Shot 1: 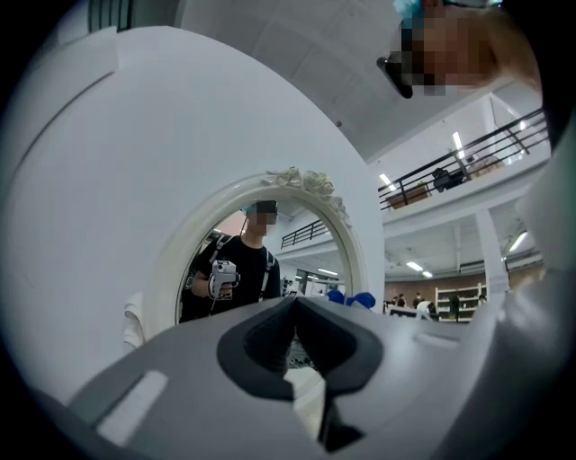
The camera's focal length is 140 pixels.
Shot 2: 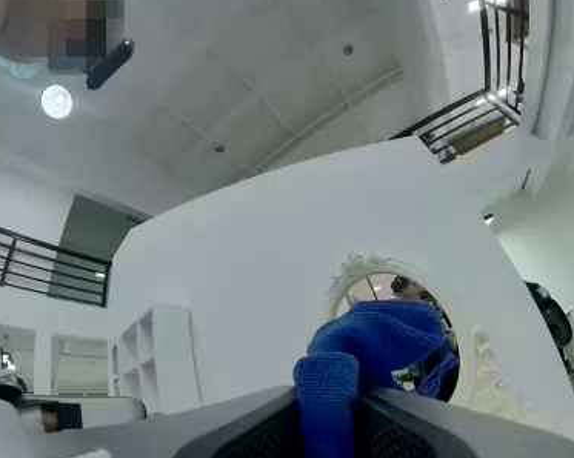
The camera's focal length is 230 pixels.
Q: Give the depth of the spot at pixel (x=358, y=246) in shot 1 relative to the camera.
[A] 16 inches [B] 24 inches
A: A
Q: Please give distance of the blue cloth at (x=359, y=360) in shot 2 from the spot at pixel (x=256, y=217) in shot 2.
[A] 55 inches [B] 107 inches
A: A
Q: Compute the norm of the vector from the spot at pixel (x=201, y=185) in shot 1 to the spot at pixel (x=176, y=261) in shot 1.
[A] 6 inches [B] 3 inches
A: A
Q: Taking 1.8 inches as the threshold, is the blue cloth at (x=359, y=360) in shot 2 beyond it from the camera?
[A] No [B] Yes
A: B
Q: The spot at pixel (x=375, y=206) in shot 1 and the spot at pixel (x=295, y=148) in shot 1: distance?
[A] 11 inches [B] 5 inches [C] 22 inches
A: C
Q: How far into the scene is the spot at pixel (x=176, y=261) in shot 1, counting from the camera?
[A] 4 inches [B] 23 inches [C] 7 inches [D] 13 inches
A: C
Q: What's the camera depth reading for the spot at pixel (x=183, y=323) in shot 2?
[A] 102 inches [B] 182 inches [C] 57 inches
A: C
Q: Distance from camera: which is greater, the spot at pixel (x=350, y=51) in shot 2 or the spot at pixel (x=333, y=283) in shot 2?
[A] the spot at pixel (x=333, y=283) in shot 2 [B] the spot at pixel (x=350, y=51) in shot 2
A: B
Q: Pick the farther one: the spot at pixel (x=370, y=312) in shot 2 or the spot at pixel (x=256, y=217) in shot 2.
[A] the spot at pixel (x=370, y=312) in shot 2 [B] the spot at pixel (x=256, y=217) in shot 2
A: B
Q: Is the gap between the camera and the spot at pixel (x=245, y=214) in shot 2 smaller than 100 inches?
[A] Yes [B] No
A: A
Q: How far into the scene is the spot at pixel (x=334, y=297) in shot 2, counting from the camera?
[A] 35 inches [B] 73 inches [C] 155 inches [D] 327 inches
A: A
